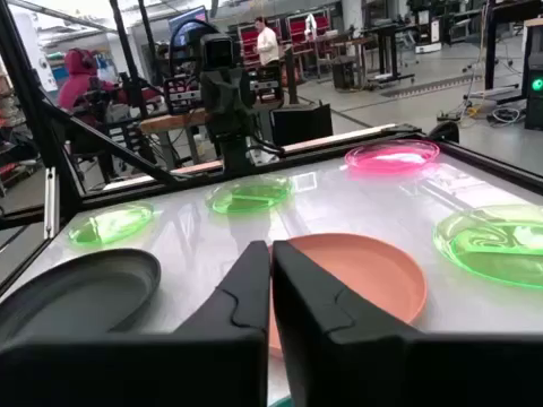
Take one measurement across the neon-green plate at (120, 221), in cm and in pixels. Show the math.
Actual size ≈ 15.9 cm
Edges: (69, 237), (153, 213)
Size in the image = √((153 − 69)² + (237 − 213)²) = 87 px
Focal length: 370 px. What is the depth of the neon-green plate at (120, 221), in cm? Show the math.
Depth = focal length × actual size ÷ size in the image = 370 × 15.9 ÷ 87 = 67.6 cm
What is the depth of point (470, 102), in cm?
346.4
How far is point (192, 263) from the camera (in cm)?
47.8
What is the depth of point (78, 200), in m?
0.801
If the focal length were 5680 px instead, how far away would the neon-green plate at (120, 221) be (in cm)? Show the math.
Depth = focal length × actual size ÷ size in the image = 5680 × 15.9 ÷ 87 = 1038.1 cm
